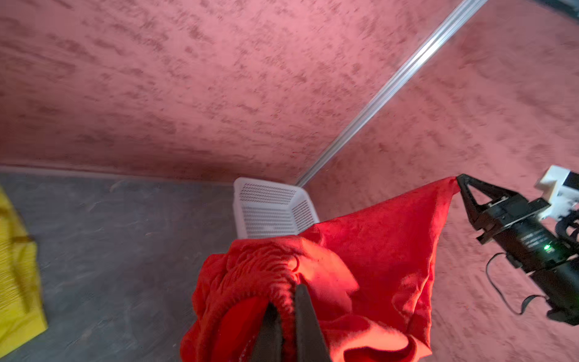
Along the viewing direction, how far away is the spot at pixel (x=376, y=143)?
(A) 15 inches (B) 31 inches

(B) 31 inches

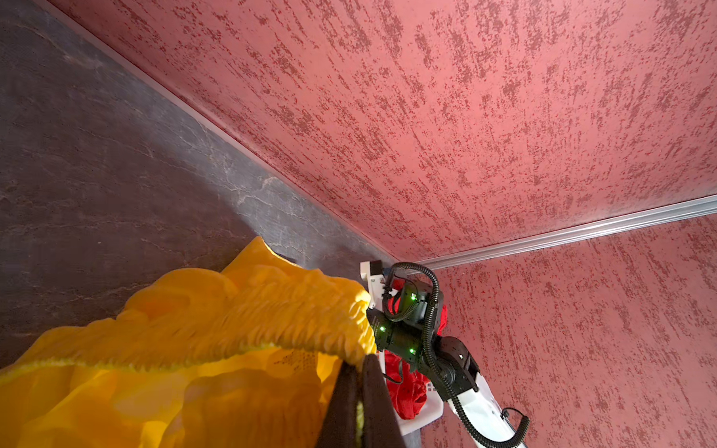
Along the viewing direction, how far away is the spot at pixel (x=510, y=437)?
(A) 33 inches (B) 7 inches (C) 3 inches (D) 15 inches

(D) 15 inches

